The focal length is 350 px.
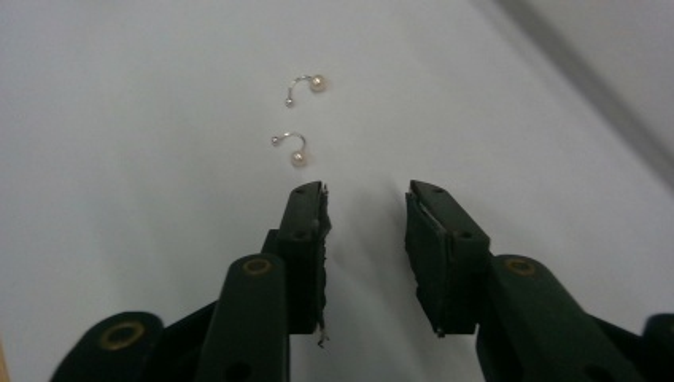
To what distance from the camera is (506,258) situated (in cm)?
7.2

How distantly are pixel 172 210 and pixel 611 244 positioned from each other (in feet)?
0.51

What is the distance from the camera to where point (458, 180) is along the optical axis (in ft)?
0.41

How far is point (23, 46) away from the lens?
15.4 centimetres

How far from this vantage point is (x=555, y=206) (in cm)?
11.9

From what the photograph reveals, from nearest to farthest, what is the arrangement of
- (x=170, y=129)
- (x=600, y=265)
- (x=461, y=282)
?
(x=461, y=282) → (x=600, y=265) → (x=170, y=129)

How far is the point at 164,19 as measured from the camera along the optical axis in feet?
0.49

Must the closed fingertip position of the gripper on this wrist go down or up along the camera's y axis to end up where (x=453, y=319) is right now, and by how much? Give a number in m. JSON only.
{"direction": "down", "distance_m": 0.021}

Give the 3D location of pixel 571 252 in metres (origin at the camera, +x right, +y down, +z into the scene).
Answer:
(0.079, 0.021, 0.116)

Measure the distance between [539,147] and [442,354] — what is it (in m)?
0.08

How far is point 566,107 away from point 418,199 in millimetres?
78

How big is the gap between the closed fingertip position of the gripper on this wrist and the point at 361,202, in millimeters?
13

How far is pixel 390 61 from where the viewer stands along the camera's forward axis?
0.443 feet

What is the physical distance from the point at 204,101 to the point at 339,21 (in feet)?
0.21

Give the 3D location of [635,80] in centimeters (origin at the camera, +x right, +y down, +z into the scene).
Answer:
(10.8, -4.0, 12.4)

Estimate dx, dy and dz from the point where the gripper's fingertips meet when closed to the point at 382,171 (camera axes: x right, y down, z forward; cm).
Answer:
(0.8, -1.4, 1.5)

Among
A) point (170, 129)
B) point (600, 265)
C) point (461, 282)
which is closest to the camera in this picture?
point (461, 282)

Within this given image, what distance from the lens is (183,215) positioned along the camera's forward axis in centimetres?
13.1

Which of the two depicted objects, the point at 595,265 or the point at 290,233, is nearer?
the point at 290,233

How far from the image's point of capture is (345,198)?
4.98 inches

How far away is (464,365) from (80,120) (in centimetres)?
17.5

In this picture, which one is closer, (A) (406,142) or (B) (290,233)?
(B) (290,233)

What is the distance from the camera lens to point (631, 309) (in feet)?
0.36

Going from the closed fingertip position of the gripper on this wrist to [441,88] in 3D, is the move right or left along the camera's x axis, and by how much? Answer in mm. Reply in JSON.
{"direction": "right", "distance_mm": 31}

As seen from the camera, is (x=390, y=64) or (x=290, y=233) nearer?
(x=290, y=233)

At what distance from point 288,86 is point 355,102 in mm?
28

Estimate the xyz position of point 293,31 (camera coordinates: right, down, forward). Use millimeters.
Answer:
(-18, -66, 142)
